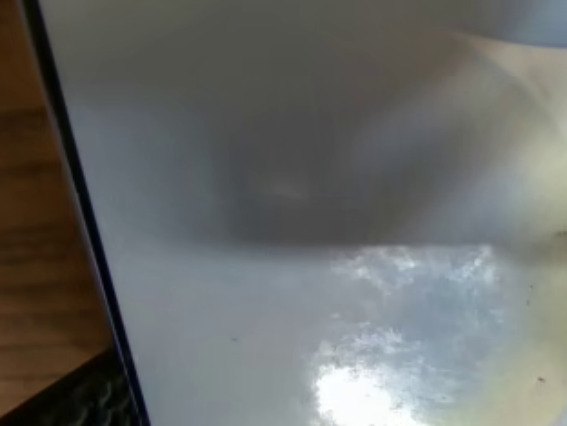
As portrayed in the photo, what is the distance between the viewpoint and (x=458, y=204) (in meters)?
0.06

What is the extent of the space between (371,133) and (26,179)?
0.156 feet

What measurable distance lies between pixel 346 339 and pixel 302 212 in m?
0.02

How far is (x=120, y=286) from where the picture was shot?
7.7cm

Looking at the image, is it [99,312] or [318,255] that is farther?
[99,312]

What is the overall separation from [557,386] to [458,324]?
0.77 inches

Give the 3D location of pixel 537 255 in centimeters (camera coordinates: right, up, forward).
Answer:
(3.0, -0.5, 6.7)

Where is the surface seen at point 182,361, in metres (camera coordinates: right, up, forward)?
(-0.013, -0.020, 0.084)

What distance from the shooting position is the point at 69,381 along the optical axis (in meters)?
0.08

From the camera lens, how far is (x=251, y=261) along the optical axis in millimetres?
72

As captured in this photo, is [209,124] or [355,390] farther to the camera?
[355,390]

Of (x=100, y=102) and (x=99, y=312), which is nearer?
(x=100, y=102)

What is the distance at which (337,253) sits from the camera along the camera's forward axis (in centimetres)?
7.0

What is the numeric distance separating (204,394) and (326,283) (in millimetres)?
28

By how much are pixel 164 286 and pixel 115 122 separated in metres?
0.02

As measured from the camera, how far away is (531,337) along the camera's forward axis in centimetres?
7.5

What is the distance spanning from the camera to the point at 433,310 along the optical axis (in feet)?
0.24

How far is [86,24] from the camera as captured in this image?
5.8 centimetres

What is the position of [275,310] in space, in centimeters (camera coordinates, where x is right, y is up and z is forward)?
(-0.1, -1.2, 7.7)

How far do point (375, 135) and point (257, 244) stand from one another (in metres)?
0.02

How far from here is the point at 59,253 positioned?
89 mm
